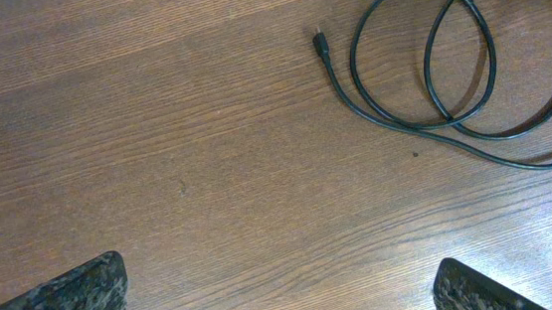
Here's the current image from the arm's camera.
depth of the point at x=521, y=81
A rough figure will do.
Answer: Approximately 32 cm
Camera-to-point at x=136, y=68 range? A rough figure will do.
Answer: Approximately 32 cm
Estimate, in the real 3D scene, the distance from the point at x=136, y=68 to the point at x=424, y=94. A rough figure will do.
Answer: Approximately 29 cm
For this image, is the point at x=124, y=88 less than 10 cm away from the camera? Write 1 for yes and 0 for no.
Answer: 0
